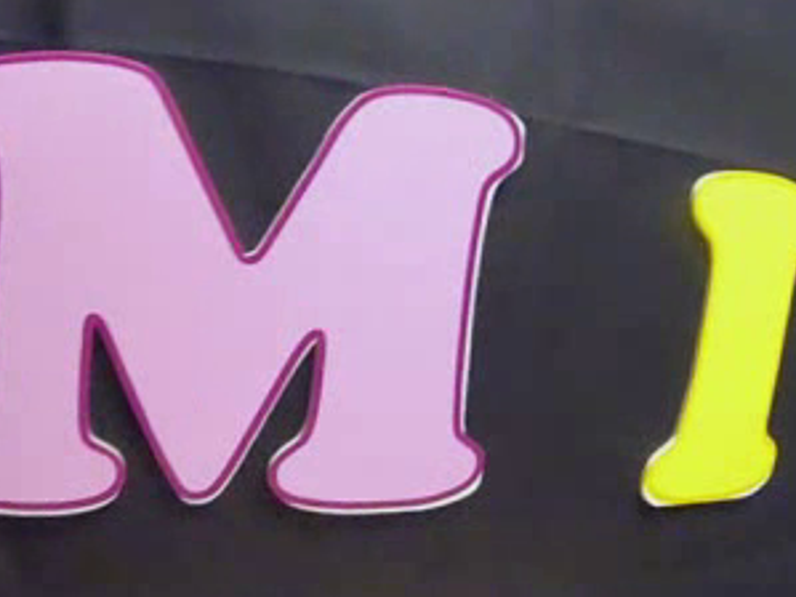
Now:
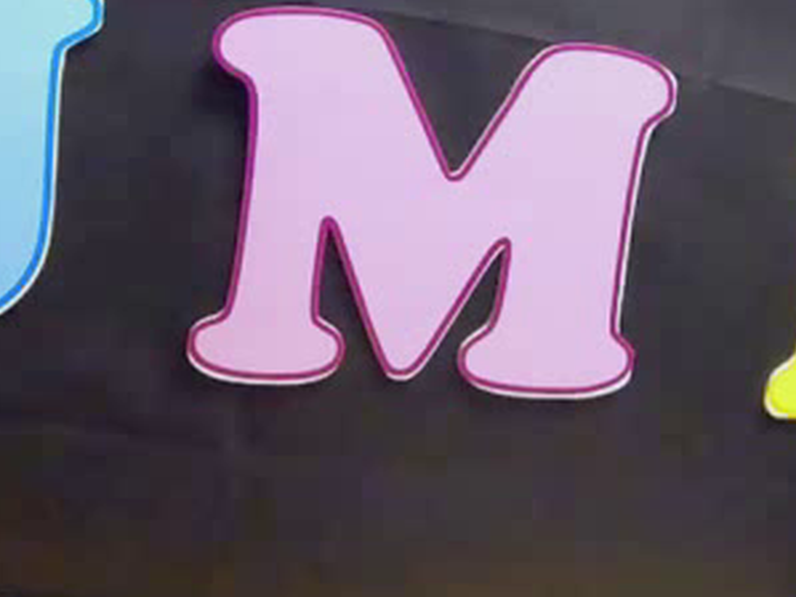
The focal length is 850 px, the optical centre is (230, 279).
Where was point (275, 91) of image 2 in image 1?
[21, 160]
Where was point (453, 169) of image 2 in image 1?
[249, 247]
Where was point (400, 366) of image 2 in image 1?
[196, 488]
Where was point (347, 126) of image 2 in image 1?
[113, 200]
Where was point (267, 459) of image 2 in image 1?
[49, 591]
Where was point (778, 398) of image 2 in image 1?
[657, 484]
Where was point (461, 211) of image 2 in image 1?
[261, 299]
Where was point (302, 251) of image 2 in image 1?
[63, 357]
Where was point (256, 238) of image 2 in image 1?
[6, 342]
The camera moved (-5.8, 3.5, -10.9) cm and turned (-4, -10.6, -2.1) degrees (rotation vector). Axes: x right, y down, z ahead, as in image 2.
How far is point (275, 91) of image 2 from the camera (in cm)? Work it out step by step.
Match in image 1: (21, 160)
Lens distortion: too large to triangulate
Depth by eye ≈ 57.9 cm
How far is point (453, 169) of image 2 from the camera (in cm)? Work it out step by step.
Match in image 1: (249, 247)
Lens distortion: too large to triangulate
Depth by eye ≈ 59.7 cm
